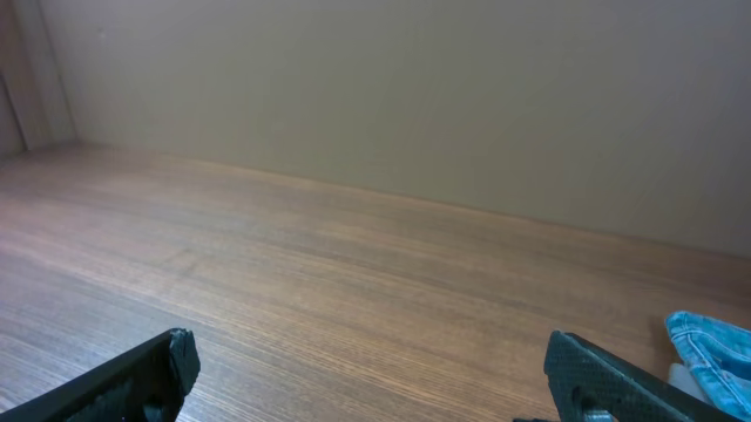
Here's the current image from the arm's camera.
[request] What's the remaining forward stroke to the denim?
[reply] 0.18 m
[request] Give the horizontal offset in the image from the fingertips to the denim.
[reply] 0.29 m to the right
